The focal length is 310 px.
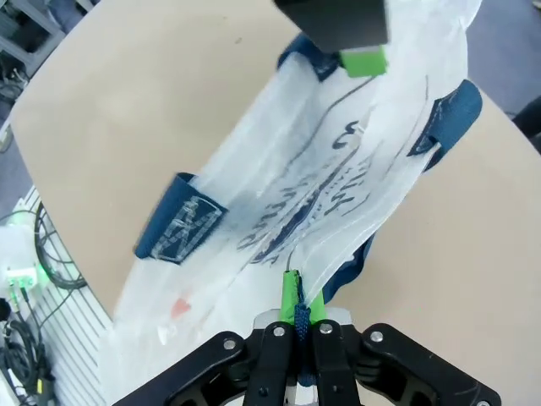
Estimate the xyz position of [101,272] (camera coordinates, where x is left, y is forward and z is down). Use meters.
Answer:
(0.245, 0.385, 0.091)

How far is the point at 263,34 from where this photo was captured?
1.294 ft

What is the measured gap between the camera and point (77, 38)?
444 mm

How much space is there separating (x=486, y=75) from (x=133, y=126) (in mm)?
1617

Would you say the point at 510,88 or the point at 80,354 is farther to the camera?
the point at 510,88

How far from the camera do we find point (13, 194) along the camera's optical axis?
1466mm

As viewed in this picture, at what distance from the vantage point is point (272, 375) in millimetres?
79

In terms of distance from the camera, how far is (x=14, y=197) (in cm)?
146.1

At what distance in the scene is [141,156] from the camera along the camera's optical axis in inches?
15.60

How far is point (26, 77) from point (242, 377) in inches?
92.66

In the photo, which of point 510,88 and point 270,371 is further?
point 510,88

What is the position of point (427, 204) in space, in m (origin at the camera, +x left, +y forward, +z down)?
(-0.194, 0.345, -0.006)

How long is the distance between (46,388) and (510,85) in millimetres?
2208

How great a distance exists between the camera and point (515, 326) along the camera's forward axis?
0.311 metres

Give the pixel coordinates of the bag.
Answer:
(287,203)

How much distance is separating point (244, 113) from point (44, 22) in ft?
6.523

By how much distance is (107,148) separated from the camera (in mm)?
404
